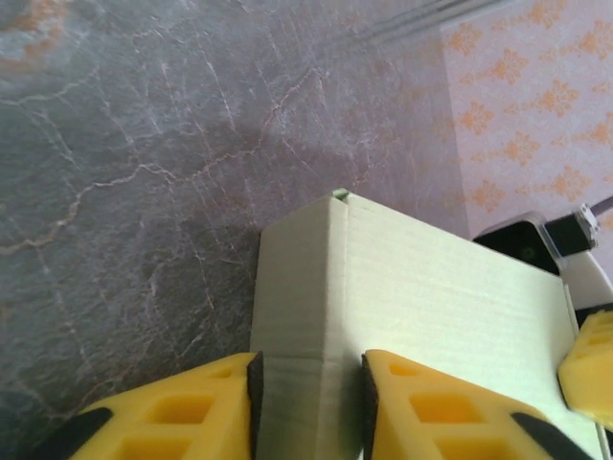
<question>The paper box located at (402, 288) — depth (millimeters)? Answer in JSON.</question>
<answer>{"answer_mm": 108}</answer>
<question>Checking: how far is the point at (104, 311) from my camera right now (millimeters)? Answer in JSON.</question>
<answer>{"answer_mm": 79}</answer>
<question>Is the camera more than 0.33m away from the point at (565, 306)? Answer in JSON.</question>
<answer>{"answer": false}</answer>
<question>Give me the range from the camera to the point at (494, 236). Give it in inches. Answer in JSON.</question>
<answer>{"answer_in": 9.3}</answer>
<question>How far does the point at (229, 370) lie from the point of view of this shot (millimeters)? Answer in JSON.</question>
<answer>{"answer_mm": 79}</answer>
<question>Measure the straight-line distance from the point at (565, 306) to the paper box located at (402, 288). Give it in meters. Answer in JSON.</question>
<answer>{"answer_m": 0.123}</answer>
